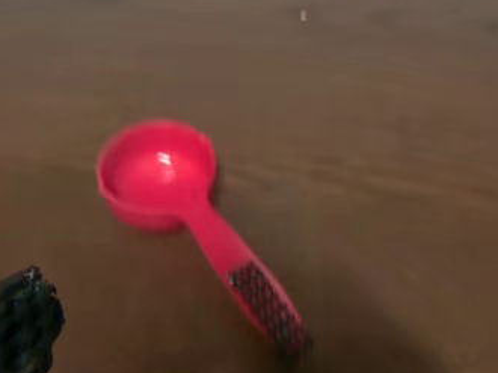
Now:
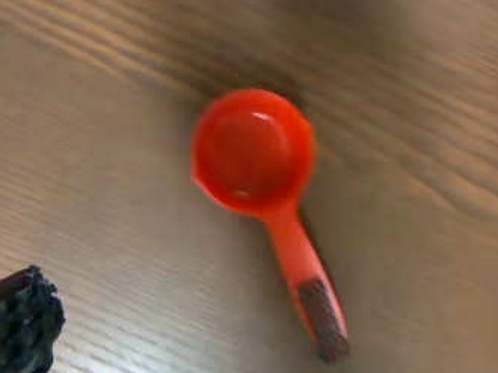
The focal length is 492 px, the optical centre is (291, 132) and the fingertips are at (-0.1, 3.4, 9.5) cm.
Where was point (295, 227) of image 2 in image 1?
[216, 219]
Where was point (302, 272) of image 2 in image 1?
[233, 259]
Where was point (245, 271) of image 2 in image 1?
[175, 287]
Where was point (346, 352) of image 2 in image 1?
[306, 342]
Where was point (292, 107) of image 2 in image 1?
[189, 129]
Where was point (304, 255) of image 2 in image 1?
[231, 244]
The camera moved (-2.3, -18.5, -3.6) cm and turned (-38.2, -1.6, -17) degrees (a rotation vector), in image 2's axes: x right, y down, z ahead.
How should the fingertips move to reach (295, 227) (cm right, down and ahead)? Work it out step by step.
Match in image 1: (216, 219)
Lens distortion: small
Corrected for the turn = (216, 219) rotated by (38.2, 1.6, 17) degrees = (251, -155)
Disparity in y = -155 − 227 = -382 px
Pixels from centre = -155 − 132 = -287 px
Depth = (focal length × move down − pixels from centre × move ahead) / disparity = (492 × (-18.5) − (-287) × (-3.6)) / (-382) = (-9102 − 1033.2) / (-382) = -10135.2 / (-382) = 26.5 cm
Right of the camera = (x − centre x) × depth / focal length = (295 − 291) × 26.5 / 492 = 0.2 cm
Down from the camera = (y − centre y) × depth / focal length = (227 − 132) × 26.5 / 492 = 5.1 cm
Offset = (right, down, depth) − fingertips = (0.2, 5.1, 26.5) − (-0.1, 3.4, 9.5) = (0.3, 1.7, 17.0) cm
Between the fingers? no
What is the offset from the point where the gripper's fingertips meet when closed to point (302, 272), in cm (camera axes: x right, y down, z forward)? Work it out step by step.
Match in image 1: (233, 259)
Lens distortion: small
Corrected for the turn = (233, 259) rotated by (38.2, 1.6, 17) degrees = (259, -102)
Disparity in y = -102 − 272 = -374 px
Pixels from centre = -102 − 132 = -234 px
Depth = (focal length × move down − pixels from centre × move ahead) / disparity = (492 × (-18.5) − (-234) × (-3.6)) / (-374) = (-9102 − 842.4) / (-374) = -9944.4 / (-374) = 26.6 cm
Right of the camera = (x − centre x) × depth / focal length = (302 − 291) × 26.6 / 492 = 0.6 cm
Down from the camera = (y − centre y) × depth / focal length = (272 − 132) × 26.6 / 492 = 7.6 cm
Offset = (right, down, depth) − fingertips = (0.6, 7.6, 26.6) − (-0.1, 3.4, 9.5) = (0.7, 4.2, 17.1) cm
Between the fingers? no
